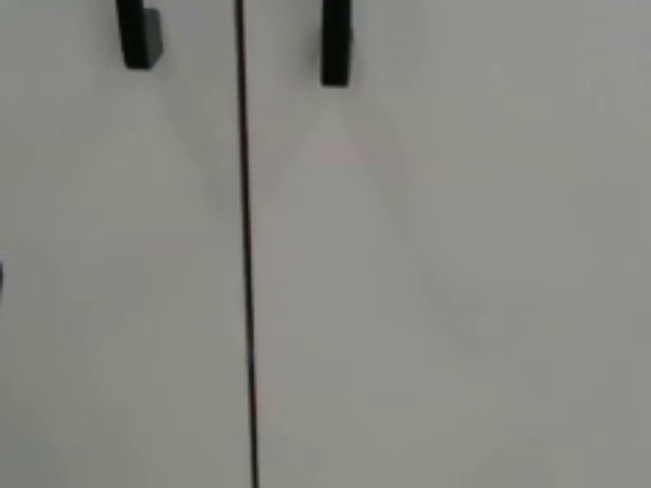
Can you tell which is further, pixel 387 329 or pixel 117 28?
pixel 387 329

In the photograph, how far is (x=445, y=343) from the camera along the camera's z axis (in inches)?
18.53

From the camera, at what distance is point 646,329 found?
45.6 cm

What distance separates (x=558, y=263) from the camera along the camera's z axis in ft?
1.432

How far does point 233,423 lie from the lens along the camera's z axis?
0.516 m

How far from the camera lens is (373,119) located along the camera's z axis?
1.307ft

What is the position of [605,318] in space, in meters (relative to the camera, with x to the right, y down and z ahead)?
(0.139, 0.038, 0.454)

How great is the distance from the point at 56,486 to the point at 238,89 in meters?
0.308

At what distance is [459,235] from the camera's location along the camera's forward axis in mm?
431

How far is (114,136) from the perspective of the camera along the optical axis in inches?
16.14

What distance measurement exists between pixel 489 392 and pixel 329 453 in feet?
0.338

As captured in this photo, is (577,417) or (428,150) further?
(577,417)

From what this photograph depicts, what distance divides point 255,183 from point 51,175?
0.321 feet

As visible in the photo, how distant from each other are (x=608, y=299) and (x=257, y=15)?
21.9cm

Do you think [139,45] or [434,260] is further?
[434,260]

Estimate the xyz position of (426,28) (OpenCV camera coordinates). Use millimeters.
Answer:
(40, -87, 374)

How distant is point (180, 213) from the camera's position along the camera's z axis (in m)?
0.433

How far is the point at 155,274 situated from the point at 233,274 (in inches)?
1.57

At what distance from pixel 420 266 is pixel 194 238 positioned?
0.112 metres

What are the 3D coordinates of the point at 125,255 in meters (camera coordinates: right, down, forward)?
(-0.102, 0.006, 0.450)

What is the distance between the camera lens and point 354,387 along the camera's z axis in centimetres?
49.2
